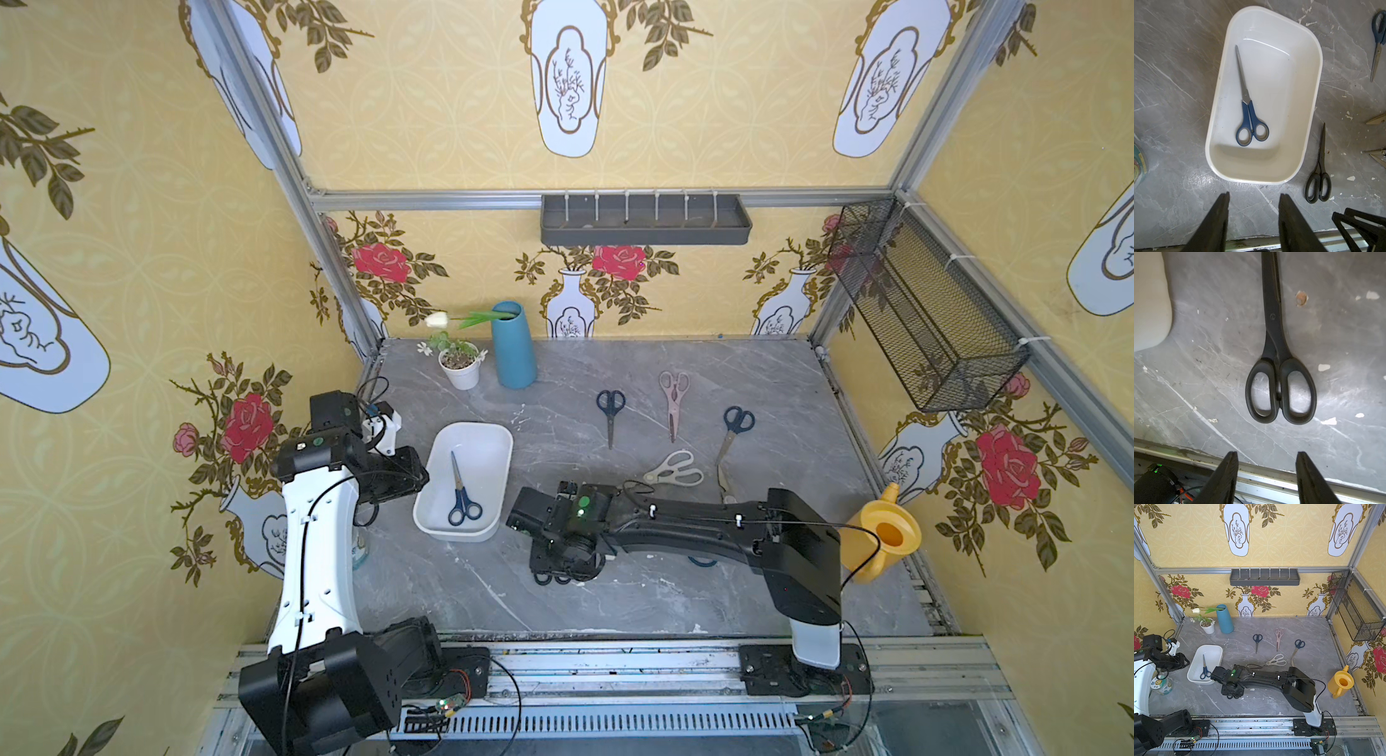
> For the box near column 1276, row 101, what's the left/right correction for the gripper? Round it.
2 in to the right
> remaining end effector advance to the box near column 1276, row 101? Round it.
8 in
